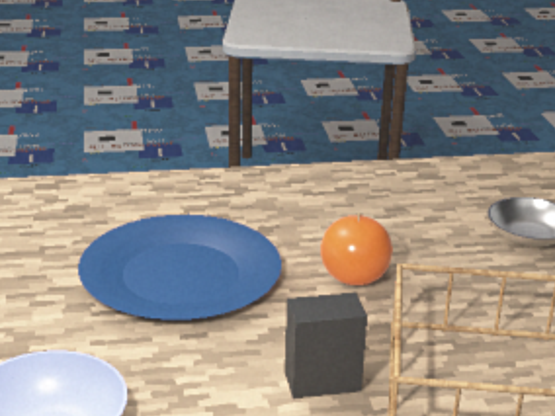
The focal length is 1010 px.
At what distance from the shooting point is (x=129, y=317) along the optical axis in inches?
42.68

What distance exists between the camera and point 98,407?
933 mm

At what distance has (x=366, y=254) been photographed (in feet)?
3.63

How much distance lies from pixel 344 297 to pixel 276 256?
22.0cm

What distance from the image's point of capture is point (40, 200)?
51.80 inches

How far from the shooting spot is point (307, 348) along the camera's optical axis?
94.0cm

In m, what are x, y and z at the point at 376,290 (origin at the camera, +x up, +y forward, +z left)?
(-0.094, 1.143, -0.112)

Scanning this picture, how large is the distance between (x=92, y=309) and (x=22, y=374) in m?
0.16

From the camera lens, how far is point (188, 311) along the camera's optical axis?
107.4 cm

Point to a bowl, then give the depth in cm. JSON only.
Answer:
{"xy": [532, 221], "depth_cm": 128.5}

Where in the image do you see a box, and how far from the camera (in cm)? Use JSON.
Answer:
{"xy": [325, 344], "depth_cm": 94.2}

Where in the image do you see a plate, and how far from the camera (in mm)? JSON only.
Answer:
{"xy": [178, 266], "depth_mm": 1171}

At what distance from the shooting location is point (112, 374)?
0.93 metres

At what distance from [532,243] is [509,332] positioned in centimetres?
18.4

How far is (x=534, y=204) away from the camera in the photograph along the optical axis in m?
1.29

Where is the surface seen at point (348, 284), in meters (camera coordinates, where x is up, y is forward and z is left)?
(-0.087, 1.137, -0.080)
